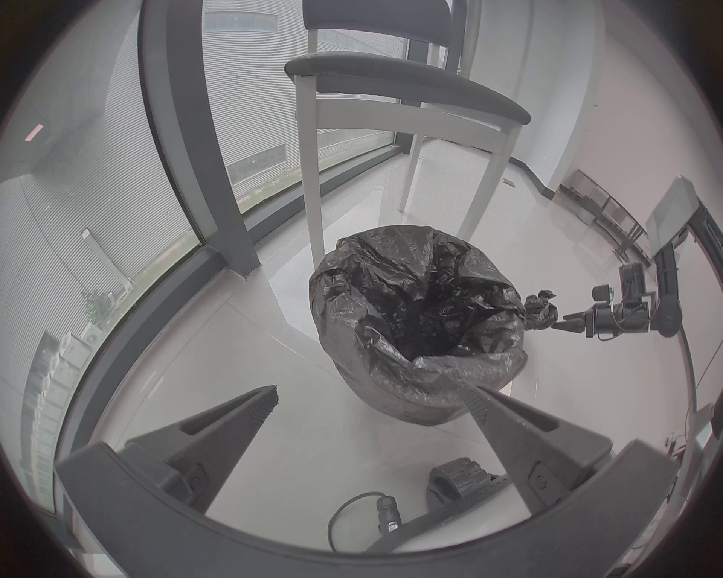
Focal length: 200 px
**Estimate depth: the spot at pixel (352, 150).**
about 872 millimeters

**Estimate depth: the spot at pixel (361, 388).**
about 169 millimeters

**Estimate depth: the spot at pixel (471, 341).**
about 234 millimeters

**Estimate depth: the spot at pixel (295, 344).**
about 402 millimeters

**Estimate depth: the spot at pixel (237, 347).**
about 383 millimeters

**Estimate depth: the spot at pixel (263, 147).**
about 499 millimeters

